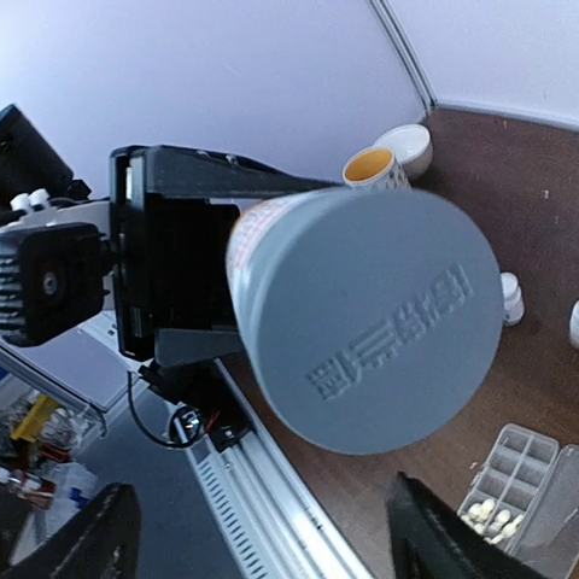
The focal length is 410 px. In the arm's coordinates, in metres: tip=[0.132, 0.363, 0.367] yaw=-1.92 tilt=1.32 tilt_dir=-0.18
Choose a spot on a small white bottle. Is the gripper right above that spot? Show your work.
Small white bottle: at (512, 292)
Going straight down, the gripper lands at: (472, 574)
Error right in the image ≈ 0.138 m
Error up in the image ≈ 0.253 m
Image right, in the arm's axes = (cos(yaw), sin(yaw)) = (cos(-1.92), sin(-1.92)) = (-0.342, -0.940)
Image up, in the arm's axes = (-sin(yaw), cos(yaw)) = (0.940, -0.342)
Move = error right × image right + error up × image up = 0.138 × (-0.342, -0.940) + 0.253 × (0.940, -0.342) = (0.191, -0.216) m
Target = tip + move = (0.132, 0.363) + (0.191, -0.216) = (0.323, 0.147) m
Length of the move = √(0.191² + (-0.216)²) = 0.288 m
Lined up (within 0.02 m)? 0.288 ≥ 0.02, so no
